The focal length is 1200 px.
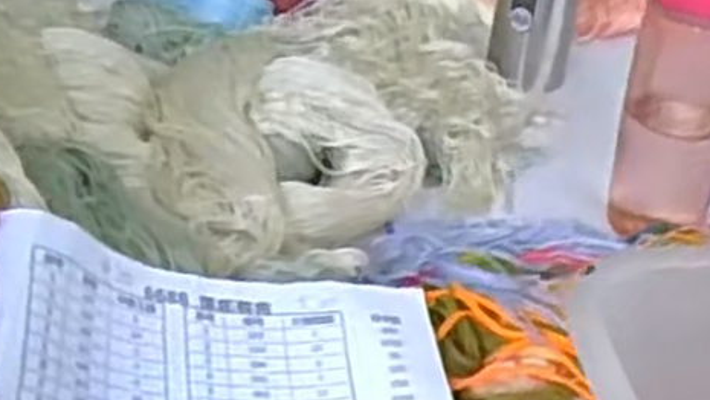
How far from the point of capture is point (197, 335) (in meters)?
0.506

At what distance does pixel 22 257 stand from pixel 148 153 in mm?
230

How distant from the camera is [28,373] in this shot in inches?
17.08

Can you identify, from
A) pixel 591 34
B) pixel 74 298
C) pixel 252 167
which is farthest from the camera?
pixel 591 34

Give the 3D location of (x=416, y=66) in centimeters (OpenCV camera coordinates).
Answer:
(4.4, -9.6, 85.8)

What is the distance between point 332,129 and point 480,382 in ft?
0.758

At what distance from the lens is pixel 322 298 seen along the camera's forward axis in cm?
53.8

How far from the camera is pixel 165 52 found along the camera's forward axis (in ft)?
2.884

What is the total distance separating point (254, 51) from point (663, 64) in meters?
0.254

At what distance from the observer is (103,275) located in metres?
0.487

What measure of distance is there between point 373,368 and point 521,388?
2.66 inches

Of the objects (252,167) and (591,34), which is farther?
(591,34)

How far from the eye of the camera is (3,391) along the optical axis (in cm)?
42.2

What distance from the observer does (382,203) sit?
2.299 feet

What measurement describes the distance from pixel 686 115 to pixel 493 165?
13.3cm

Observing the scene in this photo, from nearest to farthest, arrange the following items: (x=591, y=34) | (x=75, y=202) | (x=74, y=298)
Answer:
(x=74, y=298), (x=75, y=202), (x=591, y=34)

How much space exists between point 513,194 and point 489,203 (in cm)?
2.8

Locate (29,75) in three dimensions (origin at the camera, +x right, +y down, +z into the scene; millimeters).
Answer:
(-185, -71, 690)

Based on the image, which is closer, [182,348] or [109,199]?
[182,348]

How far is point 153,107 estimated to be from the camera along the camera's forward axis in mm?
715

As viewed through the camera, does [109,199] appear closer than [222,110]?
Yes

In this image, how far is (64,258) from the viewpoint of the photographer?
469 mm

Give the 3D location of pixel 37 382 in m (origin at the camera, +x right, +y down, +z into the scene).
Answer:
(-0.114, 0.066, 0.436)
